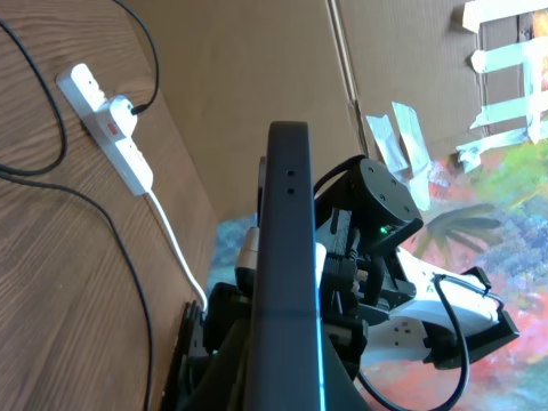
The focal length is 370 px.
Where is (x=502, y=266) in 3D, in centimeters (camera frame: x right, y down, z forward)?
(73.6, 19.7, 120.8)

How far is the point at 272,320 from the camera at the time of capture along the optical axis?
6.5 centimetres

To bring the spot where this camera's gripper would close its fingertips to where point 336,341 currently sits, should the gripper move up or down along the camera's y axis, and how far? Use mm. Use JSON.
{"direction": "down", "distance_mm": 48}

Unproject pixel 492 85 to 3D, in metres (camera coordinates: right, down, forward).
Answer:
(0.543, -0.300, 0.932)

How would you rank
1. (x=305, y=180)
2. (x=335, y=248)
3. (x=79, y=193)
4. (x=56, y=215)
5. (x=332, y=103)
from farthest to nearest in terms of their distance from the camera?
(x=332, y=103), (x=79, y=193), (x=56, y=215), (x=335, y=248), (x=305, y=180)

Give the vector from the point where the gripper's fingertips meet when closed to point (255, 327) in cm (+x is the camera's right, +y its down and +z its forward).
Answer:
(0.1, -1.3, -3.0)

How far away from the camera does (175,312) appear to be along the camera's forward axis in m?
0.609

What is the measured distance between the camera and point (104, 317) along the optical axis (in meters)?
0.425

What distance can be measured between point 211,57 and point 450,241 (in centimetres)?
87.5

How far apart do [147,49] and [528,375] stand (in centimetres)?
173.7

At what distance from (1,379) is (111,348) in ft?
0.480

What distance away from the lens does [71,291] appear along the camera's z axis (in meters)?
0.385

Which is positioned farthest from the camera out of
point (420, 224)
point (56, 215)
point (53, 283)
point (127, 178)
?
point (127, 178)

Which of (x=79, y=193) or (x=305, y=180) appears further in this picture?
(x=79, y=193)

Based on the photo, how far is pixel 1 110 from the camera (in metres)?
0.361

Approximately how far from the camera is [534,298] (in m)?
1.274

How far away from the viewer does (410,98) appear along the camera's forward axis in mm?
936

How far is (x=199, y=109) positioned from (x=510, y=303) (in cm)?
119.9

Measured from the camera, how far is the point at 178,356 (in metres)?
0.557

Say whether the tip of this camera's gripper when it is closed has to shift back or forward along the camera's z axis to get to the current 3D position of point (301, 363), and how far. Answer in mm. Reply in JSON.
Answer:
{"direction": "back", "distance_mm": 35}

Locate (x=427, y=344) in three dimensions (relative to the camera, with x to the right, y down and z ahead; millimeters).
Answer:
(196, 177, 477)

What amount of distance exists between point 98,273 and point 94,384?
0.409ft

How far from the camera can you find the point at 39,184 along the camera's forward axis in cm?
38.1

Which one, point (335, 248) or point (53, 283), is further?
point (53, 283)

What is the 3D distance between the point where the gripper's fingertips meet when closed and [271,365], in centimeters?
3.7

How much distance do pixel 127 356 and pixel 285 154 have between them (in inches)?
17.24

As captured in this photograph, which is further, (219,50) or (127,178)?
(219,50)
